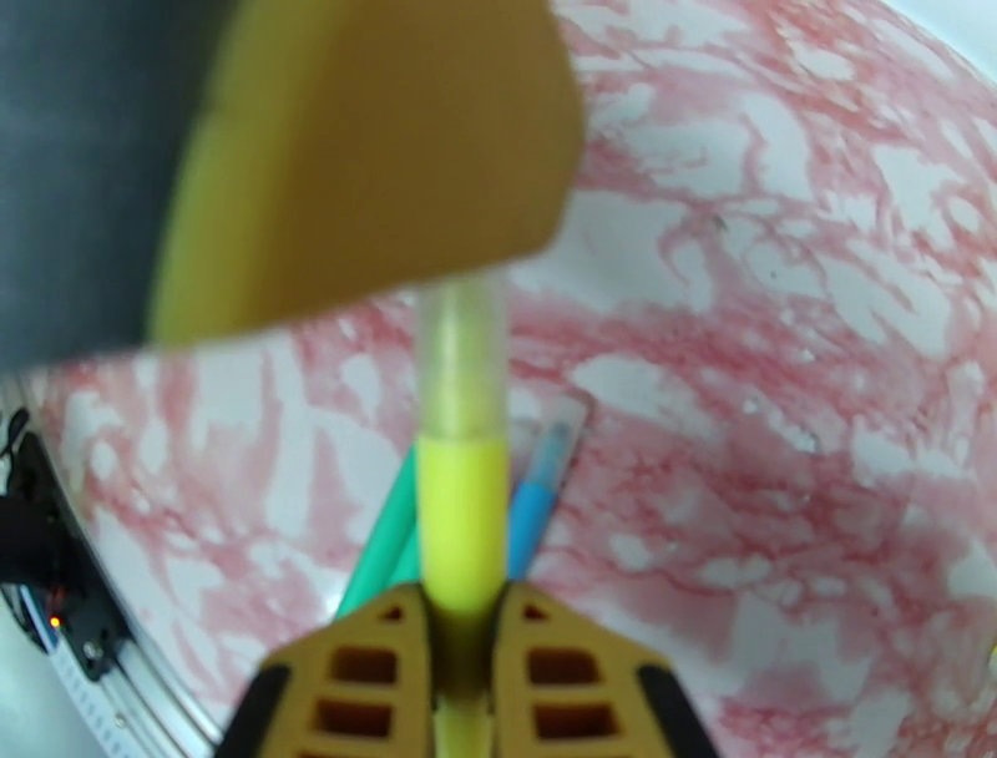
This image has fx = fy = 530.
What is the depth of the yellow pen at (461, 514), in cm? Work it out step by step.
True span ≈ 1.4 cm
Edges: (419, 515), (506, 514)
Span in the image = √((506 − 419)² + (515 − 514)²) = 87 px
Depth = focal length × true span ÷ span in the image = 530 × 1.4 ÷ 87 = 8.5 cm
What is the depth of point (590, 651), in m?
0.069
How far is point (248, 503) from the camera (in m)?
0.229
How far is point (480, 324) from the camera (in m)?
0.080
